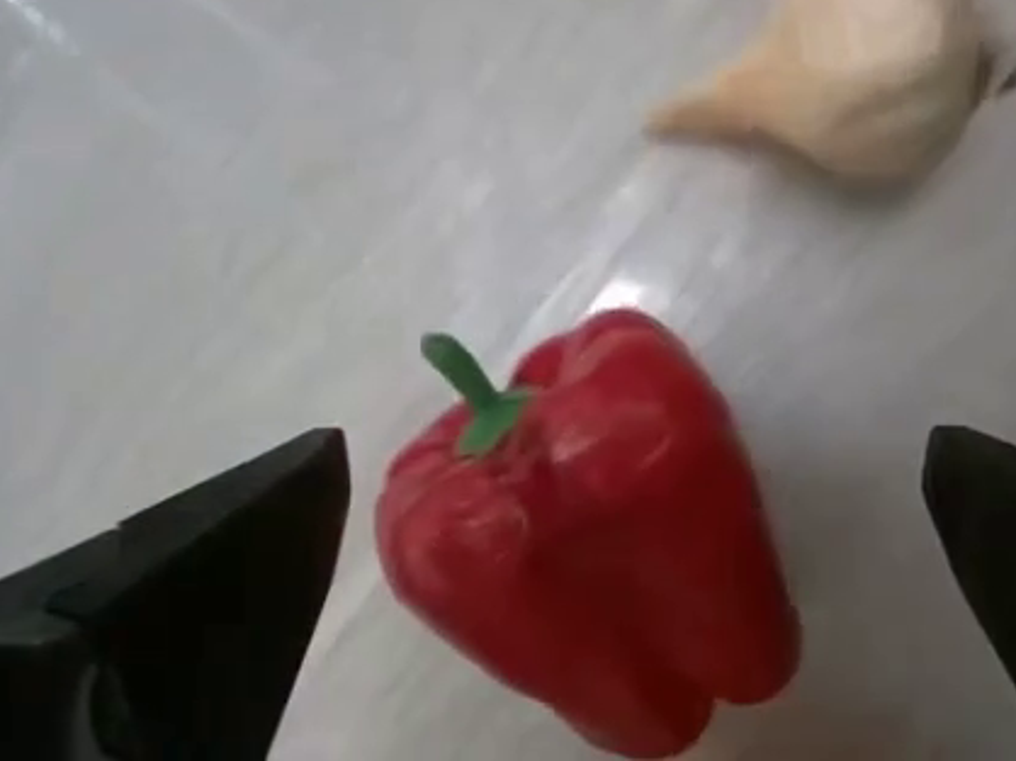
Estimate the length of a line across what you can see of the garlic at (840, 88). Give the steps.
Physical size ≈ 4.7 cm
Endpoints: (771, 12), (918, 174)
Apparent size = sqrt((918 - 771)^2 + (174 - 12)^2) = 219 px
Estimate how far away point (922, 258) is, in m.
0.18
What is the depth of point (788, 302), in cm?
18.8
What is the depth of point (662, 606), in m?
0.12
